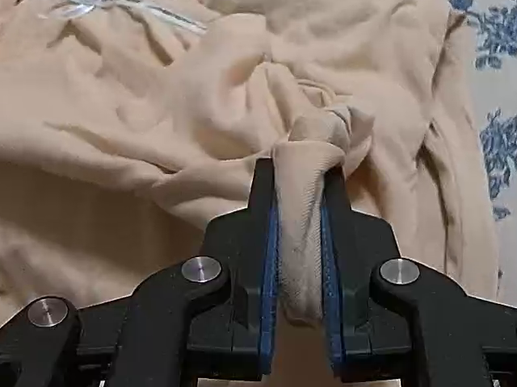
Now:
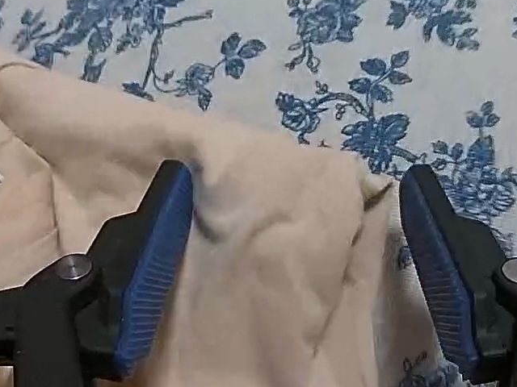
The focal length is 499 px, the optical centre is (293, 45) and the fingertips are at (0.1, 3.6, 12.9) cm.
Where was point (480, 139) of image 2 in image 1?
out of view
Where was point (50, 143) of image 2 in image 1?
[254, 7]
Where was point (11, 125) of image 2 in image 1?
[219, 8]
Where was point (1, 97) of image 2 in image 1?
out of view
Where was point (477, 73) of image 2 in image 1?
out of view
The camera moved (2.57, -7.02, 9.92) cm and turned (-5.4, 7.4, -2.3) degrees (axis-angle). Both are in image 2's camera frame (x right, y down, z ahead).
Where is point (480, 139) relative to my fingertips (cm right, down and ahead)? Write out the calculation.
Match in image 1: out of view, so can't triangulate
Depth ≈ 15.0 cm
Right of the camera ≈ 6.0 cm
Down from the camera ≈ 3.0 cm
From the fingertips = (right, down, depth) - fingertips = (6.0, 3.0, 15.0) - (0.1, 3.6, 12.9) = (5.9, -0.6, 2.1) cm
Between the fingers? no
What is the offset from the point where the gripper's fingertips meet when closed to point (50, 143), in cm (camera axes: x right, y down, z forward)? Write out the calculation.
Match in image 1: (254, 7)
Lens distortion: large, but it mostly cancels out here
Without the rotation = (254, 7) rotated by (5.4, -7.4, 2.3) degrees = (190, -45)
Shift in y = -45 - 143 = -188 px
Pixels from centre = -45 - 45 = -90 px
Depth = (focal length * move down - pixels from centre * move ahead) / shift = (499 * (-7.02) - (-90) * 9.92) / (-188) = (-3502.98 - (-892.8)) / (-188) = -2610.18 / (-188) = 13.9 cm
Right of the camera ≈ -7.5 cm
Down from the camera ≈ 3.1 cm
From the fingertips = (right, down, depth) - fingertips = (-7.5, 3.1, 13.9) - (0.1, 3.6, 12.9) = (-7.6, -0.5, 1.0) cm
Between the fingers? no
